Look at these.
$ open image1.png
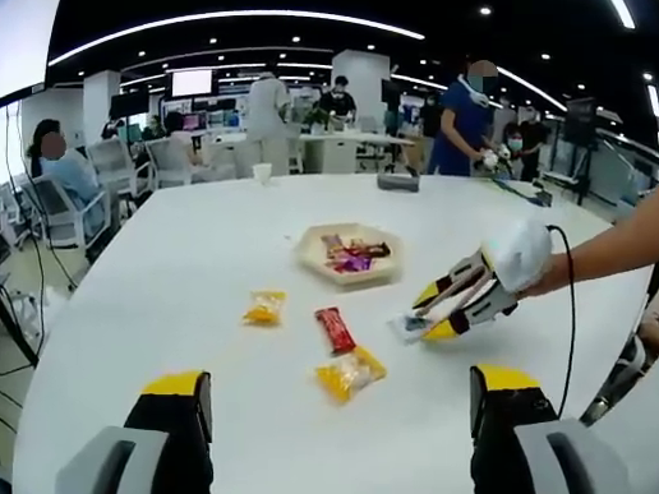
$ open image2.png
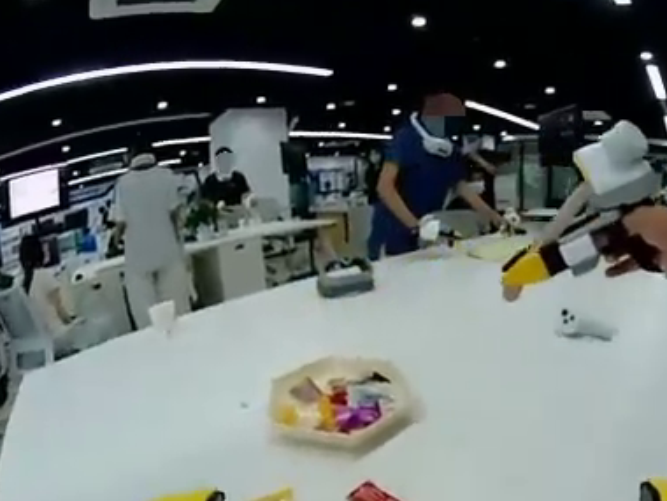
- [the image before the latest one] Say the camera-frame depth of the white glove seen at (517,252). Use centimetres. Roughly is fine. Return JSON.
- {"answer_cm": 22}
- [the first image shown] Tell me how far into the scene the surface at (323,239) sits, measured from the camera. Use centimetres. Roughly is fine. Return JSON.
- {"answer_cm": 58}
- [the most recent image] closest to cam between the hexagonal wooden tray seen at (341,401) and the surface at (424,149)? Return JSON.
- {"answer": "hexagonal wooden tray seen at (341,401)"}
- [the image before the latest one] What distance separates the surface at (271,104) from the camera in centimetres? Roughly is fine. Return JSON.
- {"answer_cm": 206}
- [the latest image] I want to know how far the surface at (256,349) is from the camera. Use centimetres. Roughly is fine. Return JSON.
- {"answer_cm": 74}
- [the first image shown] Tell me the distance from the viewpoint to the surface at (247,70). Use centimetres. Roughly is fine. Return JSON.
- {"answer_cm": 525}
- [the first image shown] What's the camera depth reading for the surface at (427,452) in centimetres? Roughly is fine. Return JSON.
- {"answer_cm": 20}
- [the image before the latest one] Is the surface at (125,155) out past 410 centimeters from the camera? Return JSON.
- {"answer": false}
